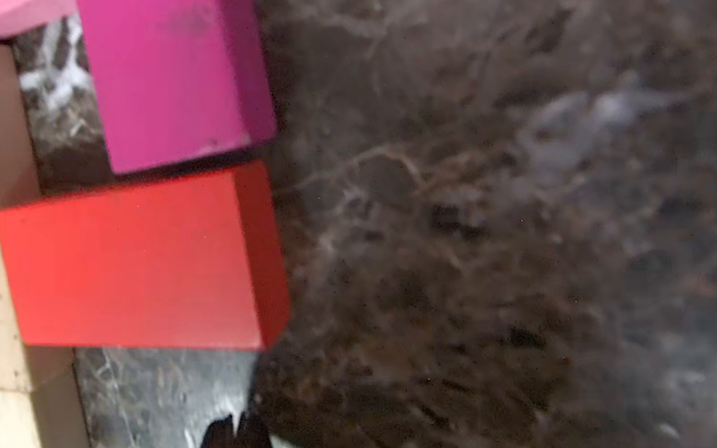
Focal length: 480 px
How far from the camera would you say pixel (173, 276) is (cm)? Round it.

8 cm or so.

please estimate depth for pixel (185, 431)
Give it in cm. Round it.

It's about 11 cm away.

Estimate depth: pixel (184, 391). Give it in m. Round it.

0.11 m or so.

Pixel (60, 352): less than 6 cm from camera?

no

